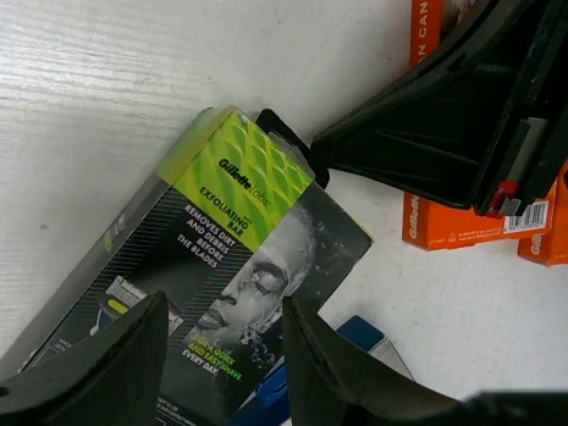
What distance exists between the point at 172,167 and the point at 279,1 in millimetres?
110

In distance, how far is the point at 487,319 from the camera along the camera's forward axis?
1.174 ft

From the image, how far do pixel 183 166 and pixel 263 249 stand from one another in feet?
0.168

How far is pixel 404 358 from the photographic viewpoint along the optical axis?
33.5 centimetres

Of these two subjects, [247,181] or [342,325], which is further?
[342,325]

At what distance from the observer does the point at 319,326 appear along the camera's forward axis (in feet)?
0.370

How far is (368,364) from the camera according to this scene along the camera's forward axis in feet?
0.296

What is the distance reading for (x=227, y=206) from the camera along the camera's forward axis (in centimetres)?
20.7

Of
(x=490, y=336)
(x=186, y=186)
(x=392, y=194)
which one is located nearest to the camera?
(x=186, y=186)

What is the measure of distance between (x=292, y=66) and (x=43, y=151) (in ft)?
0.446

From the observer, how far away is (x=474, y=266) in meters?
0.343

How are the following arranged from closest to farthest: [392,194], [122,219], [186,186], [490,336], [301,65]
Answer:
[186,186], [122,219], [301,65], [392,194], [490,336]

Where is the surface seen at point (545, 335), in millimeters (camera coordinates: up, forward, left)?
(-96, 386, -204)

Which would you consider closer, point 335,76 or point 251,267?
point 251,267

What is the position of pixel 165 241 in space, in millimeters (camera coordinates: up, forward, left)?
(-12, 199, 50)

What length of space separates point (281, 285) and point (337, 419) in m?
0.158

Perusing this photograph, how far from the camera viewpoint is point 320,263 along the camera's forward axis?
230mm

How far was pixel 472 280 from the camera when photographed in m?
0.345

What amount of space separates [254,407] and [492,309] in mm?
192

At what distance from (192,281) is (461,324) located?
22.5 cm

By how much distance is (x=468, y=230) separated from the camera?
30.1cm

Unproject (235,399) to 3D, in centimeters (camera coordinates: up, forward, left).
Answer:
(-9.0, 22.5, 2.4)

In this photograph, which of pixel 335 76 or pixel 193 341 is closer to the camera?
pixel 193 341
